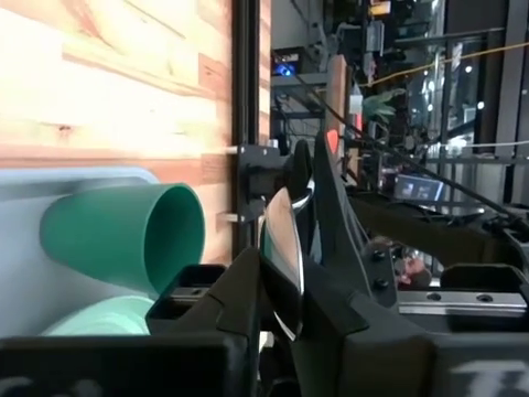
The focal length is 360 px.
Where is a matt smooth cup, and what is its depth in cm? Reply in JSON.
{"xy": [126, 234], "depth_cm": 22.8}
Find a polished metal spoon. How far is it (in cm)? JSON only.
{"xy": [280, 259], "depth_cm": 8.7}
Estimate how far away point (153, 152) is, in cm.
39.3
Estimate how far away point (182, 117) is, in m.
0.442
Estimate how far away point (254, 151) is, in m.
0.603
